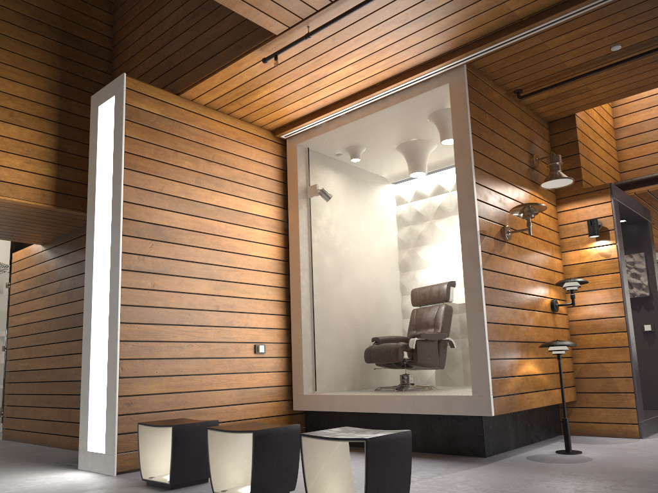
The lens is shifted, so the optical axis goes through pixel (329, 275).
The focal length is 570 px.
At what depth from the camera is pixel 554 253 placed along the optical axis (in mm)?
5396

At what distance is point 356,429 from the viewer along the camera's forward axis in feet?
9.55

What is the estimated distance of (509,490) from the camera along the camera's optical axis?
3.14 m

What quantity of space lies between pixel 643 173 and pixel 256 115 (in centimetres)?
437

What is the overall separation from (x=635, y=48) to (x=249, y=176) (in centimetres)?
338

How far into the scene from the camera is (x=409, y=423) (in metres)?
4.71

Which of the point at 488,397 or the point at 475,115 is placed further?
the point at 475,115

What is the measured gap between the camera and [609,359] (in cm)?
515

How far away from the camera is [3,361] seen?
7.87 metres

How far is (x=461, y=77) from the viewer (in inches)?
176

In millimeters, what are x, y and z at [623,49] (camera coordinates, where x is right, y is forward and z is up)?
(2286, 4416, 1754)

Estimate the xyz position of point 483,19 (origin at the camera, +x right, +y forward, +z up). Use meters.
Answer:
(1.08, 3.97, 1.78)

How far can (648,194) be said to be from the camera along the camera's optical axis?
21.1ft

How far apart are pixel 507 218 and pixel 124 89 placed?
3.26m

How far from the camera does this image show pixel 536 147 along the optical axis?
17.8ft

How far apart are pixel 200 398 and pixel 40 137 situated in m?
2.78

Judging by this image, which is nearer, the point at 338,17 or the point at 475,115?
the point at 338,17

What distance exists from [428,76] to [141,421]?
3.50 m

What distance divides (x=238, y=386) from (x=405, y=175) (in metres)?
3.19

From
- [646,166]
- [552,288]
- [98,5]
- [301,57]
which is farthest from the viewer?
[646,166]

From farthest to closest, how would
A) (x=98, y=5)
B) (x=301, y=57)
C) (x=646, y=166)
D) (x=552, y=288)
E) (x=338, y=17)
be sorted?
(x=646, y=166)
(x=98, y=5)
(x=552, y=288)
(x=301, y=57)
(x=338, y=17)

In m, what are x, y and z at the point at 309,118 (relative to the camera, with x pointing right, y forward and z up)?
(-0.18, 5.36, 1.47)

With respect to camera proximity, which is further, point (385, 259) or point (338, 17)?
point (385, 259)
